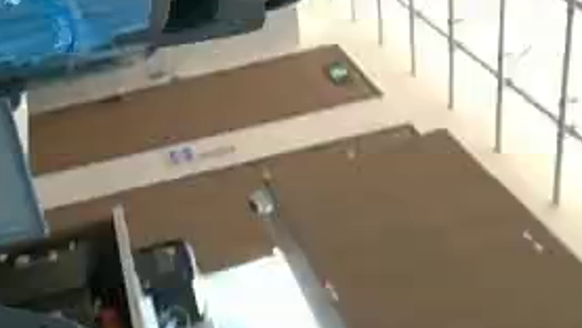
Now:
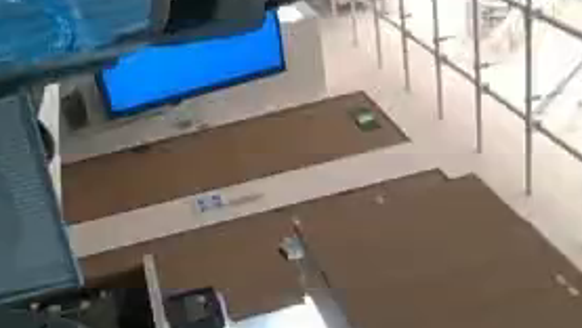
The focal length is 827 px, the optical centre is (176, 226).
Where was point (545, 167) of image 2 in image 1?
[514, 124]
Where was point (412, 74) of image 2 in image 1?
[386, 28]
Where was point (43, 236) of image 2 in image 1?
[10, 189]
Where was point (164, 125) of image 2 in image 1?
[136, 75]
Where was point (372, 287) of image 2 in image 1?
[341, 241]
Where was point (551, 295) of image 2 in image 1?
[517, 251]
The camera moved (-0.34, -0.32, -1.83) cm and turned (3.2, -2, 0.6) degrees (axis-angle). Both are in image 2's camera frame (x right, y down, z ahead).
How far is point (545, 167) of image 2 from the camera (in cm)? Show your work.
Match in image 1: (514, 124)
Lens distortion: small
Corrected for the turn = (514, 124) rotated by (-3.2, 2, -0.6) degrees = (545, 166)
Disparity in y = 166 − 167 = -1 px, too small to triangulate
Estimated depth ≈ 386.8 cm
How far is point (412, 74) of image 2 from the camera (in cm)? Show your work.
Match in image 1: (386, 28)
Lens distortion: small
Corrected for the turn = (386, 28) rotated by (-3.2, 2, -0.6) degrees = (412, 72)
Disparity in y = 72 − 74 = -2 px, too small to triangulate
Estimated depth ≈ 492.2 cm
